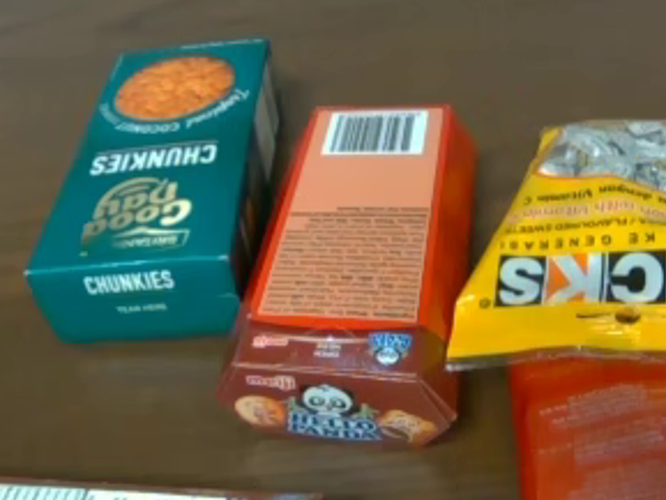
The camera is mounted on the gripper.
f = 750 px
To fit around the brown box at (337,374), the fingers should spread 7.0 centimetres.
